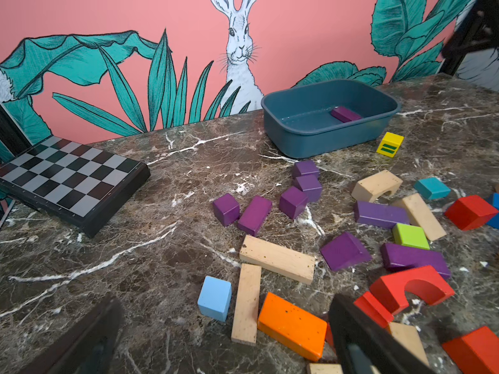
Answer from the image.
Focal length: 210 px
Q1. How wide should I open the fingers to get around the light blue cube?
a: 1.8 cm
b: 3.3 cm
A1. b

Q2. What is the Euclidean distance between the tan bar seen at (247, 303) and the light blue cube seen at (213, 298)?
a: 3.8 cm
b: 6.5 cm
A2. a

